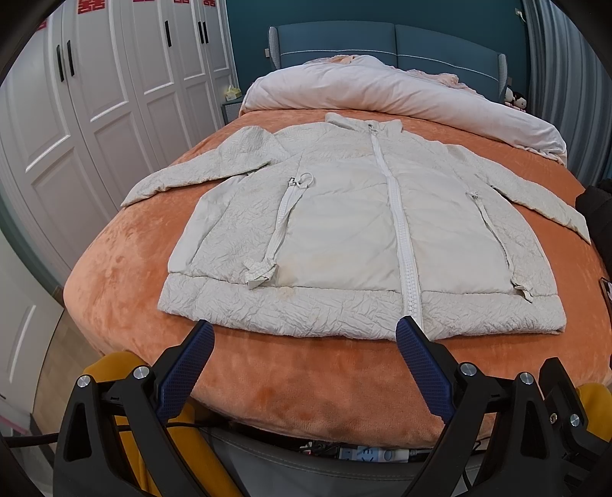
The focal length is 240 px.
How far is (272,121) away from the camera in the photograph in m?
0.787

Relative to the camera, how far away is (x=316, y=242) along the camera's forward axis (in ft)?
0.802

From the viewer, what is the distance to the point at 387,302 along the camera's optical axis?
19.2 centimetres

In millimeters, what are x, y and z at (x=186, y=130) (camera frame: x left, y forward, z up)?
(811, 1271, 845)

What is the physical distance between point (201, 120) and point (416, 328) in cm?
184.4

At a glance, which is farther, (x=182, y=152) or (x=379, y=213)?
(x=182, y=152)

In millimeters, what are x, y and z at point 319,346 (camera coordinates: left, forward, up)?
(-12, 210, -84)

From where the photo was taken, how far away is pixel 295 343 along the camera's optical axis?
214 millimetres

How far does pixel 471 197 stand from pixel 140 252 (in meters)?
0.535

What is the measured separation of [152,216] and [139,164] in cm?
93.1

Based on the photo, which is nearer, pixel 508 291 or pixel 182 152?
pixel 508 291

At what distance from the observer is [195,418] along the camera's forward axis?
0.178 meters

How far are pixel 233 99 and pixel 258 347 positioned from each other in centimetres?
208.1

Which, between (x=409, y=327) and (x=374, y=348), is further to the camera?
(x=374, y=348)

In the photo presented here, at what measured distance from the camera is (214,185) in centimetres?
44.4

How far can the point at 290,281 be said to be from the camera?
0.717 ft

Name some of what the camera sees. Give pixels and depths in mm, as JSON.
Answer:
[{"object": "orange blanket", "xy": [306, 382], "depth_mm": 187}, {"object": "white jacket", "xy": [367, 229], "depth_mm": 254}]

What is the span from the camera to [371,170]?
1.194 feet
